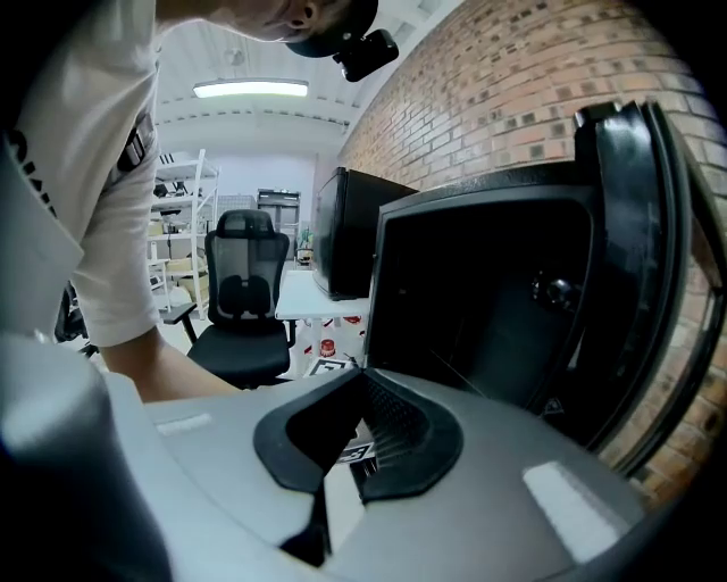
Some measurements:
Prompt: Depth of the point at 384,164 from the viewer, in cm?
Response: 103.0

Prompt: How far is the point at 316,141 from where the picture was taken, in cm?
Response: 199.5

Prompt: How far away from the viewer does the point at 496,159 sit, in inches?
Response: 14.7

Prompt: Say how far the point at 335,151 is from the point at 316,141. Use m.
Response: 0.363

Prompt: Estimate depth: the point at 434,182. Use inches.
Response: 25.1

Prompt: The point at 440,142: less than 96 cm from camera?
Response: Yes

